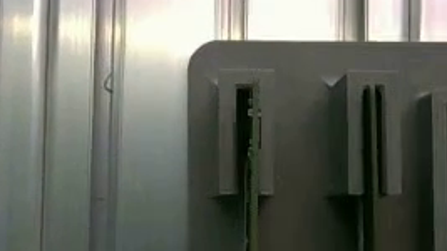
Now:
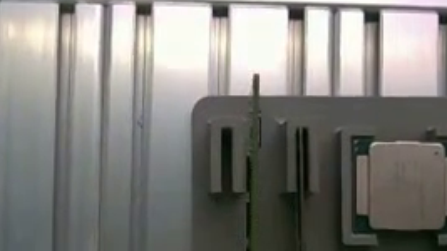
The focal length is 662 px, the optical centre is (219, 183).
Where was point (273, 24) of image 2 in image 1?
out of view
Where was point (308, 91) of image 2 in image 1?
[371, 34]
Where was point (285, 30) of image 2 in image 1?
out of view
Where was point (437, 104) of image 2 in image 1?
out of view
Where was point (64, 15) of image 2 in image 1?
out of view
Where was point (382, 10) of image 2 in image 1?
out of view
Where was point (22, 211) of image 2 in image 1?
out of view
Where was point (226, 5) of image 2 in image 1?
out of view
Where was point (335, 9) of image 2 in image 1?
out of view
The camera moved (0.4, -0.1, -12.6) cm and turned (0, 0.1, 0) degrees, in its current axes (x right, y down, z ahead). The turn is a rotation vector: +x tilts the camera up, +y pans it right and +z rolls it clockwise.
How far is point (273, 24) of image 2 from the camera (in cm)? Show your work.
Same point in image 1: out of view, so can't triangulate
Depth by eye ≈ 34.4 cm
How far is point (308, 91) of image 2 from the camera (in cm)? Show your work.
Same point in image 1: (371, 34)
Lens distortion: small
With the camera's turn undone = (371, 34) rotated by (0, -0.1, 0) degrees = (370, 34)
Disparity in x = 370 − 308 = 62 px
Pixels from centre = 370 − 219 = 151 px
Depth = (focal length × move right − pixels from centre × move ahead) ÷ disparity = (662 × 0.4 − 151 × (-12.6)) ÷ 62 = (264.8 − (-1902.6)) ÷ 62 = 2167.4 ÷ 62 = 35.0 cm
